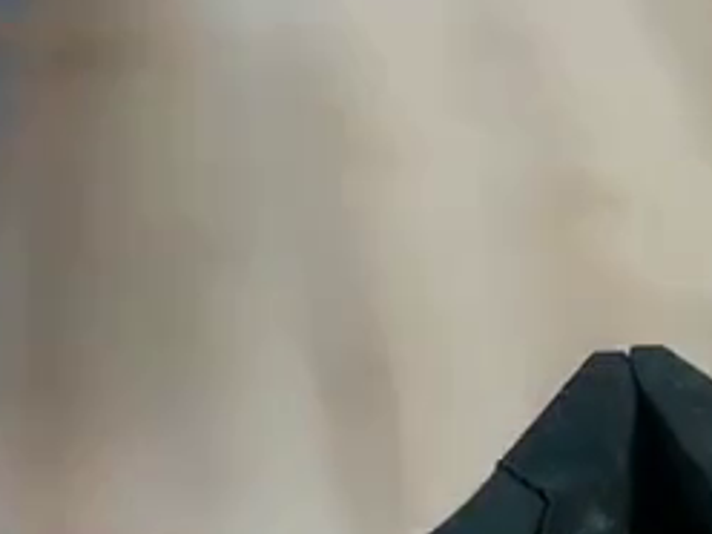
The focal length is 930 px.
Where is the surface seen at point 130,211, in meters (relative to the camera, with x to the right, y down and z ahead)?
(-0.082, -0.022, 0.370)

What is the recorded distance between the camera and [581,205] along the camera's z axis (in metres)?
0.336

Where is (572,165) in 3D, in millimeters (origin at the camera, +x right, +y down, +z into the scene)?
(83, -39, 346)

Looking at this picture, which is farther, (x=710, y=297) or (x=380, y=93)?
(x=380, y=93)

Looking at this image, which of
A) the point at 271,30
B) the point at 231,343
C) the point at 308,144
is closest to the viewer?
the point at 231,343

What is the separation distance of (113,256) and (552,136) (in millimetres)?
169

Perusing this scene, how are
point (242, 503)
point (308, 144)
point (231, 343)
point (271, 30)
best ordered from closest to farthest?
point (242, 503), point (231, 343), point (308, 144), point (271, 30)

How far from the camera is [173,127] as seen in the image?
38.7cm

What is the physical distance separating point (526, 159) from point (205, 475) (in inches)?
6.26

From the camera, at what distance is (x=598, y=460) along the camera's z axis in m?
0.073

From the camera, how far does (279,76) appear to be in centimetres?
39.2

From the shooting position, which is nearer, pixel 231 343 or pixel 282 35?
pixel 231 343

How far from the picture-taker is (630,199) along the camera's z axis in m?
0.333

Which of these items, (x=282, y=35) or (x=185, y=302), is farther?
(x=282, y=35)

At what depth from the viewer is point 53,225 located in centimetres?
37.3

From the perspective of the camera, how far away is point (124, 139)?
388mm

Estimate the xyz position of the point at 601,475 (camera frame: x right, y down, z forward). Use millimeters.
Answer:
(19, 16, 70)

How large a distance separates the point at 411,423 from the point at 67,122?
194mm

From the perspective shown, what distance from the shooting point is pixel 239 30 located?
40.9 cm

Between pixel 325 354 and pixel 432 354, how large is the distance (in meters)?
0.036

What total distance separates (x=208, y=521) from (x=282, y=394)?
45 mm

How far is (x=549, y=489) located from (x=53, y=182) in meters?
0.343

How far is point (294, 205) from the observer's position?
0.359 meters
